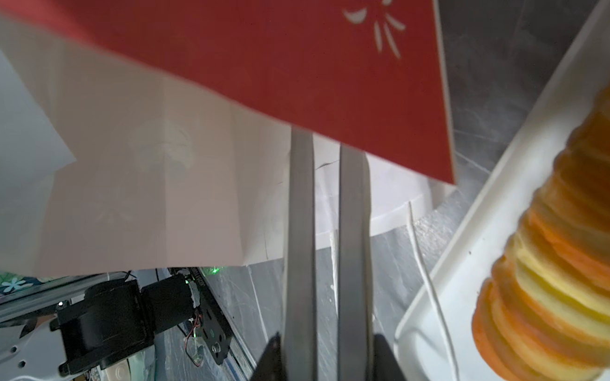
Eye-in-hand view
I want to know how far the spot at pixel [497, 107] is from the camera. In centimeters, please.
14.2 cm

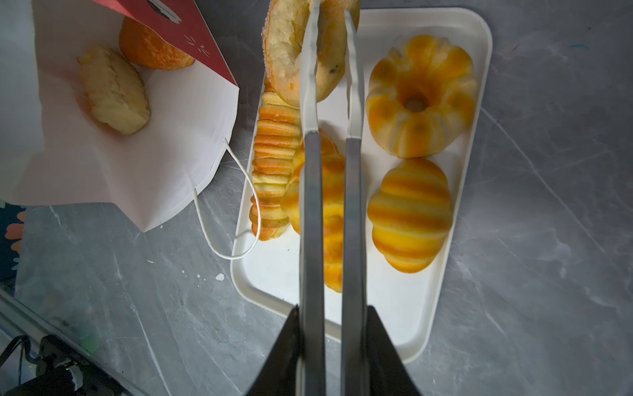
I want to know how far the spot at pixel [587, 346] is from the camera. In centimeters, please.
17.4 cm

